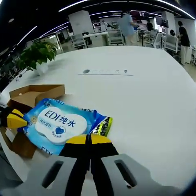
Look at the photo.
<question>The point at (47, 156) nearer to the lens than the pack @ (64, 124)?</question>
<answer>no</answer>
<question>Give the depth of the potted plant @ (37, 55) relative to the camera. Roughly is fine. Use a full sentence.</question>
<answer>The estimated depth of the potted plant @ (37, 55) from the camera is 0.47 m.</answer>
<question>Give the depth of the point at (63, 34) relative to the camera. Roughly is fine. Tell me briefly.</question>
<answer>The camera depth at the point at (63, 34) is 4.35 m.</answer>
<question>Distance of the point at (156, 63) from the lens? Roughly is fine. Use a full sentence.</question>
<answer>The range from the camera to the point at (156, 63) is 0.42 m.</answer>
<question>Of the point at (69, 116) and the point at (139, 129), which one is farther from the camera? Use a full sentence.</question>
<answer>Of the point at (139, 129) and the point at (69, 116), the more distant from the viewpoint is the point at (139, 129).</answer>
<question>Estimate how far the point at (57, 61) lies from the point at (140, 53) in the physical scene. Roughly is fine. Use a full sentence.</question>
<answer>The point at (57, 61) lies at a distance from the point at (140, 53) of about 0.79 m.</answer>
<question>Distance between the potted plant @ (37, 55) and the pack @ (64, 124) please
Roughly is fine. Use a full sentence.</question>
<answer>The distance from the potted plant @ (37, 55) to the pack @ (64, 124) is 0.63 m.</answer>
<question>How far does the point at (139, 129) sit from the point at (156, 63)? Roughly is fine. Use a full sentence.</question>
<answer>A string stretched from the point at (156, 63) to the point at (139, 129) would measure 0.45 m.</answer>
